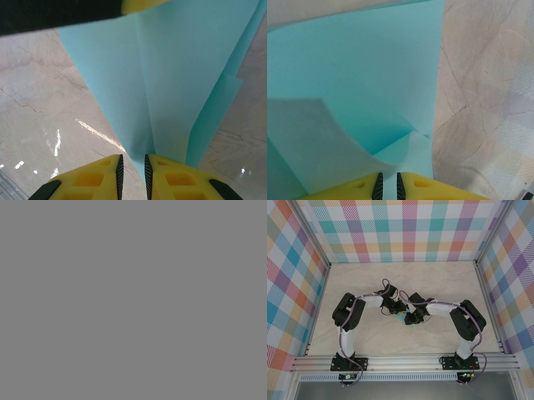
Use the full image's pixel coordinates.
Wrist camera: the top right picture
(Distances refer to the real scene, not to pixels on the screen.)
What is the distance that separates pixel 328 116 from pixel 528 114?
229 millimetres

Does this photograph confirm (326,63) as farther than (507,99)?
No

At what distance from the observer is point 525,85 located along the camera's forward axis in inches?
7.69

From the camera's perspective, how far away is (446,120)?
0.12 meters

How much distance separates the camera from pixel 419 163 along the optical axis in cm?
10.9

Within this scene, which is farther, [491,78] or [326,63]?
[491,78]

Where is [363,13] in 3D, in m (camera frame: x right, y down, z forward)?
(-0.010, -0.023, 0.060)

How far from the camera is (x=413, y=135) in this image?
0.10 m

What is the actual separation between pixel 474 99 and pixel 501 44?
3.5 cm

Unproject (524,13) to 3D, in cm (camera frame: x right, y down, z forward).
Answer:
(7.4, -5.2, 14.0)

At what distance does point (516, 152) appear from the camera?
262mm

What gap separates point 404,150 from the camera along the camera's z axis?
9.6 centimetres

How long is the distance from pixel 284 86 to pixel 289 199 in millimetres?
35

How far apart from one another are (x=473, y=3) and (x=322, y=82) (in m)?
0.07

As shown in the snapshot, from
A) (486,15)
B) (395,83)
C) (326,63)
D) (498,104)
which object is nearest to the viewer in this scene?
(326,63)

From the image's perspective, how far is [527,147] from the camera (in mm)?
298

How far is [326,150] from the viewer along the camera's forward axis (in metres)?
0.07
